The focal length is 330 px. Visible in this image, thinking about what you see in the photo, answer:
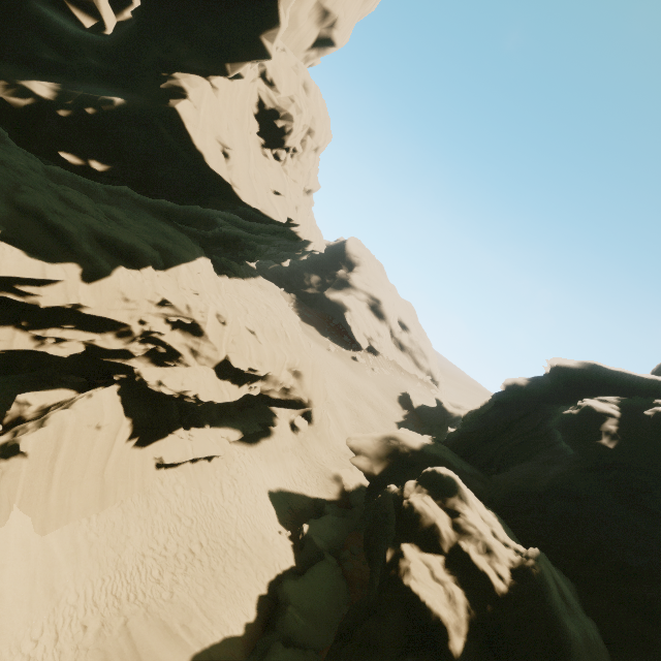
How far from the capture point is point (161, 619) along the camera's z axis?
37.4 ft

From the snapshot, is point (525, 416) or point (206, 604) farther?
point (525, 416)

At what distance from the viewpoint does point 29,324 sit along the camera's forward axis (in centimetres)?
1132

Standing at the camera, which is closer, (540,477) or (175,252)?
(540,477)

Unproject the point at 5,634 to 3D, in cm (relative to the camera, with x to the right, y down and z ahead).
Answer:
(-893, 836, 909)

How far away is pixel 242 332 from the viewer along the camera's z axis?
19.7 metres

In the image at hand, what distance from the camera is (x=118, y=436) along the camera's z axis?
13695 millimetres

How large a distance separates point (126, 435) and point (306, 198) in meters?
17.9

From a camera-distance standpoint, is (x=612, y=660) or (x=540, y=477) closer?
(x=612, y=660)

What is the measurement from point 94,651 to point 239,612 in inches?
182

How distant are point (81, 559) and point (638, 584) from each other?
773 inches

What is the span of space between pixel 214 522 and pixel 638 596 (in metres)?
16.9

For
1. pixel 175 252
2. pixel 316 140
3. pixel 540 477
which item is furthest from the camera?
pixel 316 140

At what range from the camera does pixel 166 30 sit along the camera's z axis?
43.3ft

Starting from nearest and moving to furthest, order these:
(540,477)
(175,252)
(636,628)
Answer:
(636,628) → (540,477) → (175,252)

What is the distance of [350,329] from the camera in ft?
209

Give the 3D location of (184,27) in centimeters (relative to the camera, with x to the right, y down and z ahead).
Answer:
(-578, -1200, 1308)

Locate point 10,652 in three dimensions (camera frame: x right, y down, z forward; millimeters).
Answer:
(-8674, 8731, 8969)

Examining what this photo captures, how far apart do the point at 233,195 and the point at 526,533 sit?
1938 centimetres

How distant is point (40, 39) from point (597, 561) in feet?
93.9

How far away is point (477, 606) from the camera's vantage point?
10281 millimetres

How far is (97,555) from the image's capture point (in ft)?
39.2

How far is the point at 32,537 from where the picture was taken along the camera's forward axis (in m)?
10.7
